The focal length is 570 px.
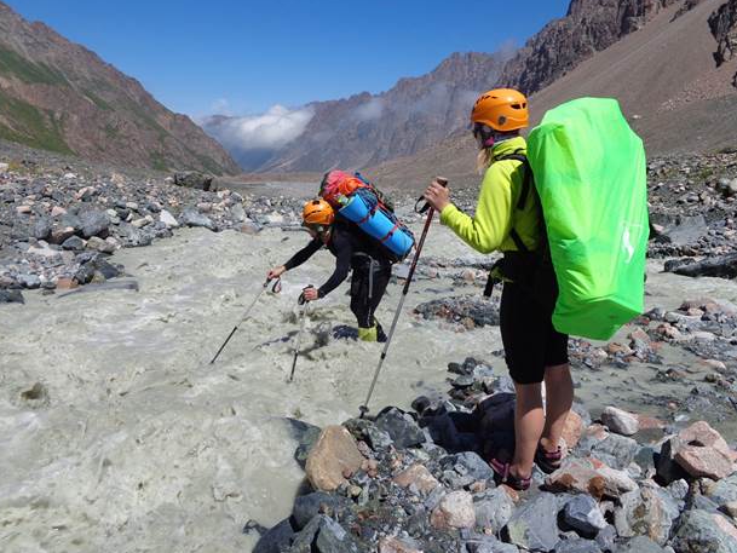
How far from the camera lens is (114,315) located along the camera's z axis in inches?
363

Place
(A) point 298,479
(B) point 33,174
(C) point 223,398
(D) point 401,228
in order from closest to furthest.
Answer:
(A) point 298,479 → (C) point 223,398 → (D) point 401,228 → (B) point 33,174

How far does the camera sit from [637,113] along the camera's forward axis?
2746 inches

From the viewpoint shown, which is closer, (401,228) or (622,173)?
(622,173)

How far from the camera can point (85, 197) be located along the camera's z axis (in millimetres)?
17478

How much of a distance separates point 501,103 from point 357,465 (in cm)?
284

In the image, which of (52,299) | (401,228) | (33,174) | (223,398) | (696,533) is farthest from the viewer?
(33,174)

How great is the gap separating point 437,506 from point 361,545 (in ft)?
1.95

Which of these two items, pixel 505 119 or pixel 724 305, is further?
pixel 724 305

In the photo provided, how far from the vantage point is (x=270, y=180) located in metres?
65.9

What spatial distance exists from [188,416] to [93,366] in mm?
2827

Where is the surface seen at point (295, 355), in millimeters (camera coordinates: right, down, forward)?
(-893, 967, 7053)

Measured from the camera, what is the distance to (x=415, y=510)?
3932 millimetres

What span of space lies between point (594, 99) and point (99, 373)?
21.5ft

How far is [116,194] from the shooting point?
19.2 m

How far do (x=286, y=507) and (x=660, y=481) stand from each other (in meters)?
2.85

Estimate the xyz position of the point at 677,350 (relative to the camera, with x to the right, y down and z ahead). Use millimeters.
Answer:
(4390, 1050, 8168)

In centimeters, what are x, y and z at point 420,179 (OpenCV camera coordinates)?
(596, -1108, 6570)

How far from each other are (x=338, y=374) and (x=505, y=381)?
2186 millimetres

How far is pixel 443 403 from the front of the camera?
5777 millimetres

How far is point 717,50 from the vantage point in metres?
72.7

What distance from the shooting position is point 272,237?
54.9 feet

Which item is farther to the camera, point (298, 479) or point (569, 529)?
point (298, 479)
